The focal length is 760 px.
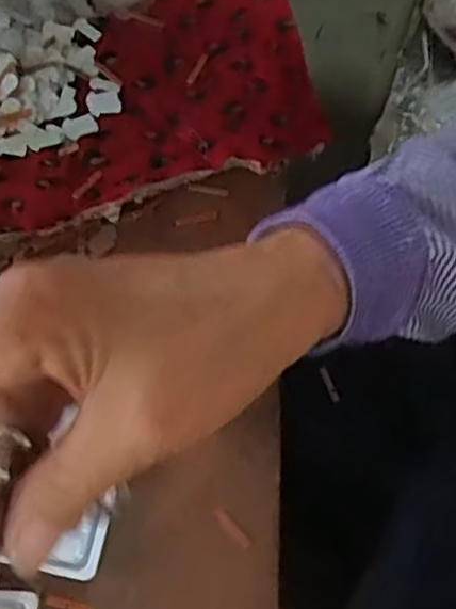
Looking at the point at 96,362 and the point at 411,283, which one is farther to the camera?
the point at 411,283

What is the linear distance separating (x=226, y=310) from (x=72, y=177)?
214mm

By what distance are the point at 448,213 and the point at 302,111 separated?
7.17 inches

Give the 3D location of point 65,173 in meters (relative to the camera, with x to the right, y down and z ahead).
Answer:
(-0.087, -0.068, 0.410)

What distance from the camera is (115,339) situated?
214 mm

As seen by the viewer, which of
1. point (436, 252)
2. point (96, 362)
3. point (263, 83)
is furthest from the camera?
point (263, 83)

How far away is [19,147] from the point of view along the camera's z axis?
1.371 feet

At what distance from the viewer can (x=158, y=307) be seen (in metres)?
0.220

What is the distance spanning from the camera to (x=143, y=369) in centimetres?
21.5

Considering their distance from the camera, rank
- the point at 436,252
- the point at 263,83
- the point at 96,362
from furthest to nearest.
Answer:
the point at 263,83 → the point at 436,252 → the point at 96,362

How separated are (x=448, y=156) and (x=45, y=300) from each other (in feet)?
0.531

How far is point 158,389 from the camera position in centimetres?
21.5

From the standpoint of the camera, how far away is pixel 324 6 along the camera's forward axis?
602 millimetres

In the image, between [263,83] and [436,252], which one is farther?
[263,83]

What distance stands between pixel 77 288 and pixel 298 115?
253 millimetres

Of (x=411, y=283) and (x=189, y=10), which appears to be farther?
(x=189, y=10)

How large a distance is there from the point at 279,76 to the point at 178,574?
0.272 m

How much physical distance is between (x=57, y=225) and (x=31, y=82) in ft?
0.288

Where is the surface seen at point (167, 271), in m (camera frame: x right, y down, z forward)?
(-0.018, -0.009, 0.229)

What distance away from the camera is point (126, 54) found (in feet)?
1.458

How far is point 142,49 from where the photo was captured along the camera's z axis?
1.464ft

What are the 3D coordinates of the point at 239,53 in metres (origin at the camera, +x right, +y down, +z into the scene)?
(0.006, -0.140, 0.443)

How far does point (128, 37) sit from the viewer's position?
0.451 m
